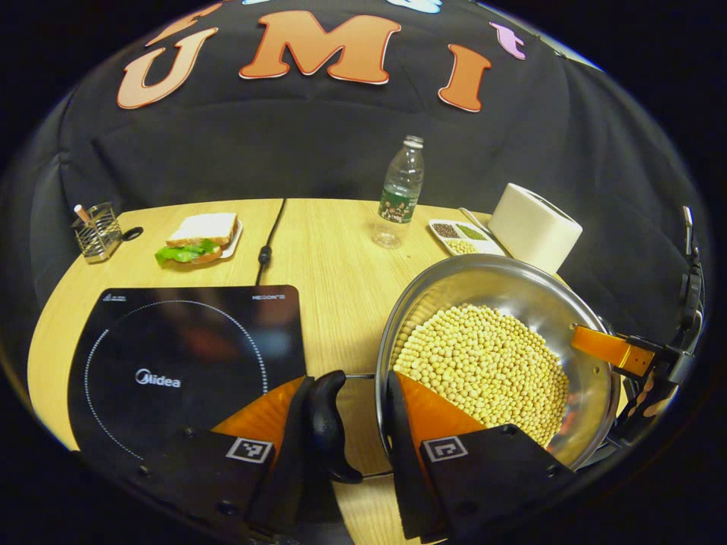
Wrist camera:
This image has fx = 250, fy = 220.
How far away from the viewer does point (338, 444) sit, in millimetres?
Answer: The camera is separated from point (338, 444) by 82 mm.
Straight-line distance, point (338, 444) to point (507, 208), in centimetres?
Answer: The distance from point (338, 444) to point (507, 208) is 63.4 cm.
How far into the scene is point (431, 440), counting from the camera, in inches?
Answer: Relative to the camera, point (431, 440) sits at a depth of 2.5 in.
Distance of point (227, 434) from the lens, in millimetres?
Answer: The z-distance from the camera to point (227, 434) is 58 mm.
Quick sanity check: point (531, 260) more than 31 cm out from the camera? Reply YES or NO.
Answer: YES
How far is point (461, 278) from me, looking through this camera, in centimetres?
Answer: Along the camera's viewing axis, point (461, 278) is 20.8 cm out.
